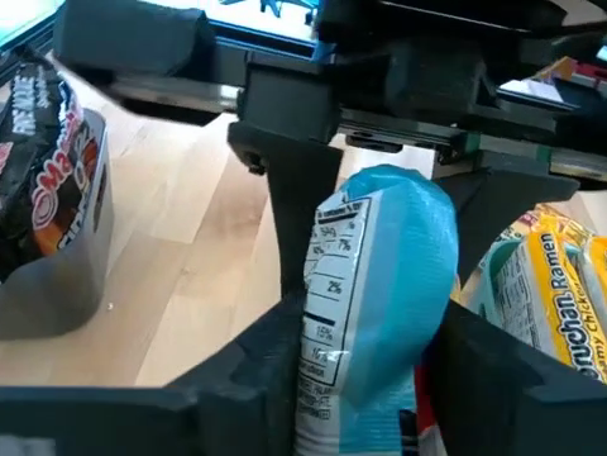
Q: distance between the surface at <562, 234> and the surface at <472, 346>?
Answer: 8.2 inches
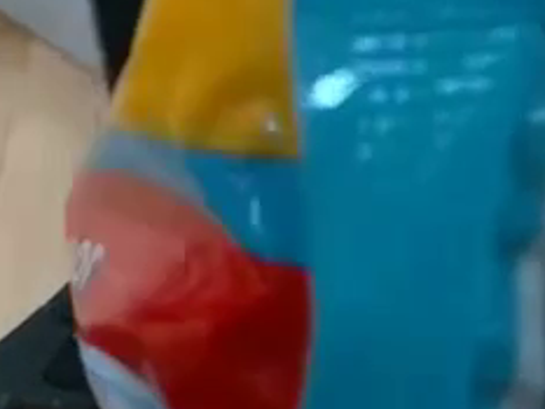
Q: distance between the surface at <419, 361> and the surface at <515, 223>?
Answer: 0.4 inches
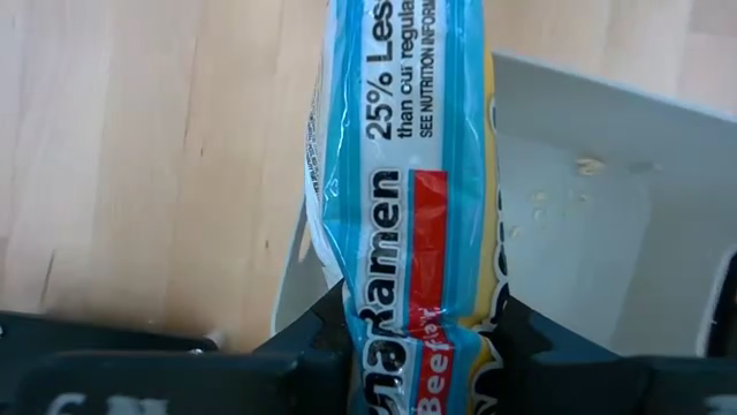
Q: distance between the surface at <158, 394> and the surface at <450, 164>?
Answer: 2.0 inches
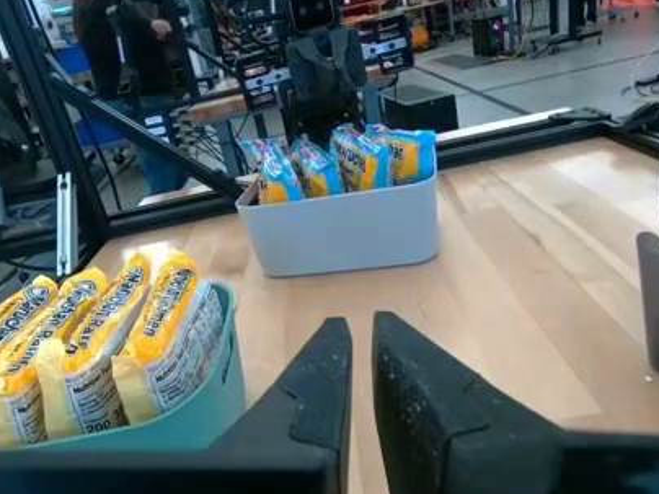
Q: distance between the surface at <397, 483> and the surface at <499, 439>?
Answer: 1.1 inches
